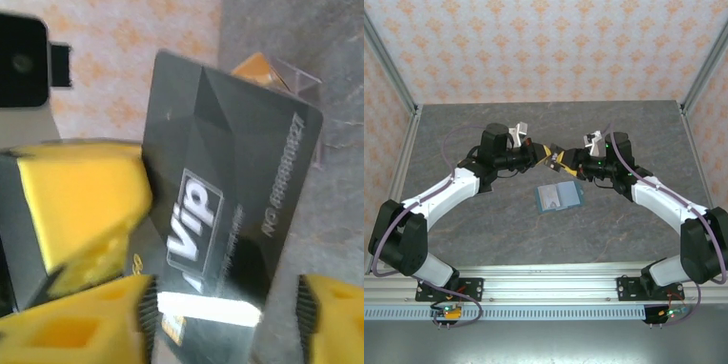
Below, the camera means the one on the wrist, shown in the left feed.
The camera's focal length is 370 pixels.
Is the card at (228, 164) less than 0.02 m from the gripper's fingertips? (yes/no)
no
